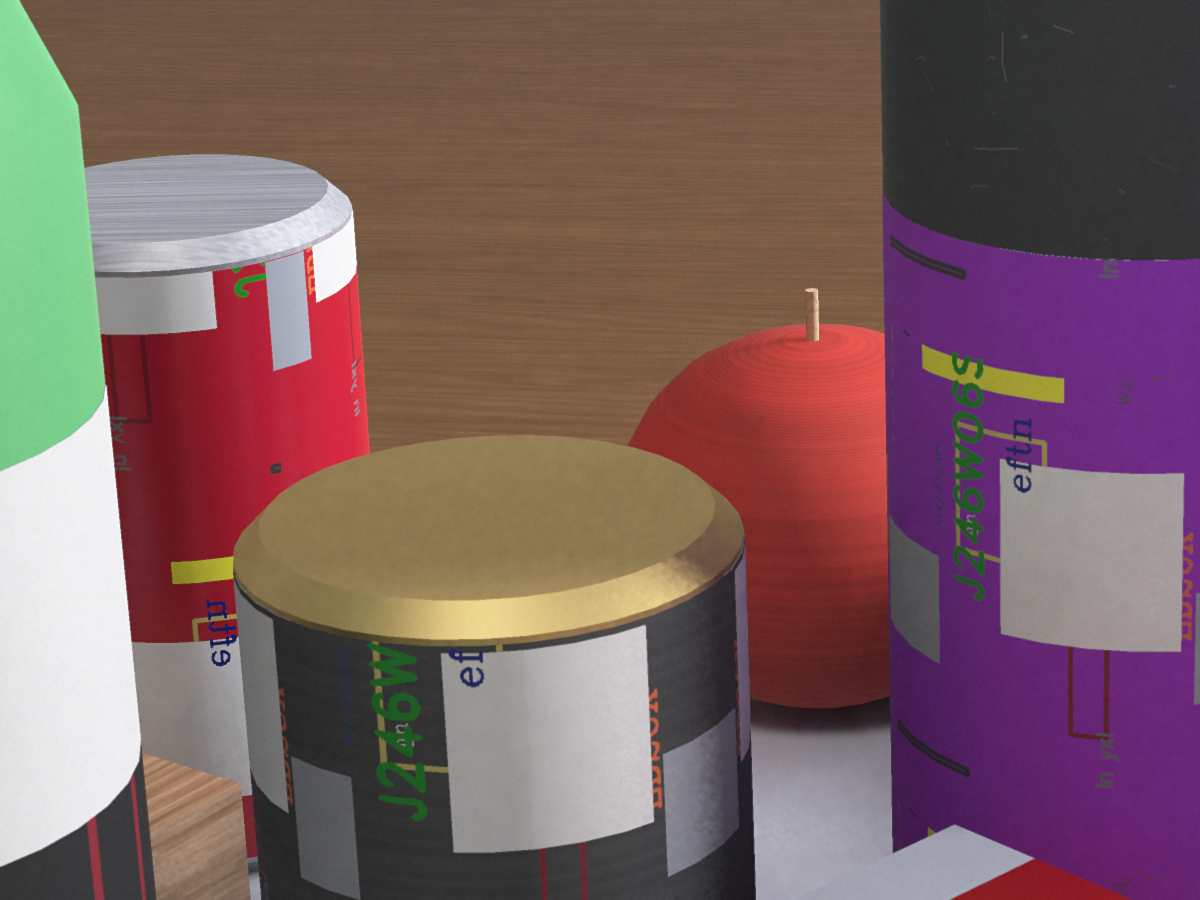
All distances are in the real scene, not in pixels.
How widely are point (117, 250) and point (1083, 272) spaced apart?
0.641 feet

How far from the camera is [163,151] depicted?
357.1cm

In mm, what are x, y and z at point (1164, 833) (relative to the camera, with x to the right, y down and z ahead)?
(81, 55, 490)

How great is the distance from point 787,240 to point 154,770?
2.594 meters

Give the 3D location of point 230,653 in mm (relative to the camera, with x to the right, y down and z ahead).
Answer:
(-66, 36, 614)

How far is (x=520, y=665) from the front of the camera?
0.463 metres

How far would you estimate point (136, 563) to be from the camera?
607 millimetres

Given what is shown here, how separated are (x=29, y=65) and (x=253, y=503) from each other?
20.8cm

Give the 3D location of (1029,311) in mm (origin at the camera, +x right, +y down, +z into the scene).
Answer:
(59, -19, 470)

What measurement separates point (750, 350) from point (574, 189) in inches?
106.32

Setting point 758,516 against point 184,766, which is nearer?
point 184,766

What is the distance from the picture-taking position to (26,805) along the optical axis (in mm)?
416

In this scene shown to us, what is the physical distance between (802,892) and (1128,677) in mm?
147

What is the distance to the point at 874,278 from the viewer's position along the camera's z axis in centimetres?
304.7

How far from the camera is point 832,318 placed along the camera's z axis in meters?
2.944

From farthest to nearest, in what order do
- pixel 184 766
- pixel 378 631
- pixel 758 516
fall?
pixel 758 516, pixel 184 766, pixel 378 631

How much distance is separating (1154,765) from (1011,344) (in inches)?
2.55

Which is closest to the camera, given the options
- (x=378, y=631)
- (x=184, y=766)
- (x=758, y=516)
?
(x=378, y=631)

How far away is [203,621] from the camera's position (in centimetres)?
61.1

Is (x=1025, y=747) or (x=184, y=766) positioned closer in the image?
(x=1025, y=747)

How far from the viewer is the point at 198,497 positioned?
603 millimetres

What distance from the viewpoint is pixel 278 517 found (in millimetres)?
497
